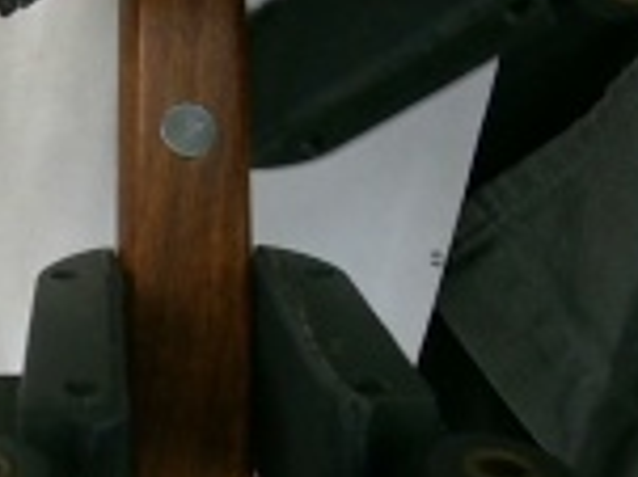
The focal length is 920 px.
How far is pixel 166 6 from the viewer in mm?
87

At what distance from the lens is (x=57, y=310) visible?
8.0cm

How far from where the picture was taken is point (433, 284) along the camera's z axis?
0.175 metres

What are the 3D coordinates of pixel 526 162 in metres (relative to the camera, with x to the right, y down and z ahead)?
(0.051, -0.019, 0.254)

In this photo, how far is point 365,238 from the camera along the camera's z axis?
0.557 ft

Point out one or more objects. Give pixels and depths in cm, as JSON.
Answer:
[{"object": "knife handle", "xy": [188, 179], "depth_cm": 8.8}]

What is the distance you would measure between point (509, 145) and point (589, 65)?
30 mm

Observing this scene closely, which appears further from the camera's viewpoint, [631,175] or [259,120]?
[631,175]

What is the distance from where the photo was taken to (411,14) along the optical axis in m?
0.107

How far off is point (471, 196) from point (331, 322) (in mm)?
176

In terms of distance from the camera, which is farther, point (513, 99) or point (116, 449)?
point (513, 99)

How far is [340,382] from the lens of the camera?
7.2 centimetres

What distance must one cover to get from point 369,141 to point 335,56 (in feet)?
0.197

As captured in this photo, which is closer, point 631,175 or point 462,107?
point 462,107

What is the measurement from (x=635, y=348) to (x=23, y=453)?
22.9 centimetres

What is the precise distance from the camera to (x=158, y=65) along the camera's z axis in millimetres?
87

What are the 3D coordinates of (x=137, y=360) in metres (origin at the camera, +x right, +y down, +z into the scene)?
(-0.017, 0.012, 0.087)

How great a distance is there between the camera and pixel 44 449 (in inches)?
2.55
